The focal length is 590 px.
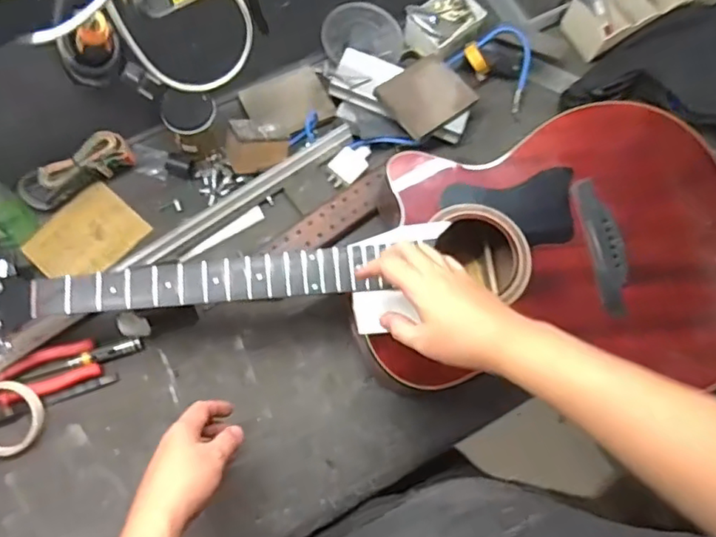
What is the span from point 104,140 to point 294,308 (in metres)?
0.341

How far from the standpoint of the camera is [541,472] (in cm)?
91.3

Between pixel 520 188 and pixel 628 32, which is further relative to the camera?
pixel 628 32

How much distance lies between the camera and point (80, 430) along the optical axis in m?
0.710

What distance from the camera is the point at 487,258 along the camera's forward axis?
2.630 feet

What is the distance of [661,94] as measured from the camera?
2.917 ft

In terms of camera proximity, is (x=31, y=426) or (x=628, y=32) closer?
(x=31, y=426)

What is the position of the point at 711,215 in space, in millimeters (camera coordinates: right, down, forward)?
(431, -65, 745)

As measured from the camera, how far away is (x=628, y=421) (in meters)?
0.457

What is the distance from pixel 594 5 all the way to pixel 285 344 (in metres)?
0.688

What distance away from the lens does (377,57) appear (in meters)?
0.865

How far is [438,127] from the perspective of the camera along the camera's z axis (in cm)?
82.3

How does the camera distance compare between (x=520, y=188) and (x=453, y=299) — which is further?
(x=520, y=188)

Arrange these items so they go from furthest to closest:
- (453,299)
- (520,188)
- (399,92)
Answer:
(399,92) → (520,188) → (453,299)

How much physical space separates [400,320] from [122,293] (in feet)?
1.041

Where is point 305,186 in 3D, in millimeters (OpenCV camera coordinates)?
(-74, -117, 827)

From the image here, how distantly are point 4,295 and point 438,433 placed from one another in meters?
0.542

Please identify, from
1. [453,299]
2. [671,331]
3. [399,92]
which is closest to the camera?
[453,299]

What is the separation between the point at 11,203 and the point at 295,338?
39.1 centimetres

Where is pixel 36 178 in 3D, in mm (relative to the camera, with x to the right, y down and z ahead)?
(-435, -122, 771)

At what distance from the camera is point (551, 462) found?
90.1cm

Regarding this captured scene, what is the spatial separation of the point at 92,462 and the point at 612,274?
0.665 metres

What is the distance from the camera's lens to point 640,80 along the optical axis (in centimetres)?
90.0
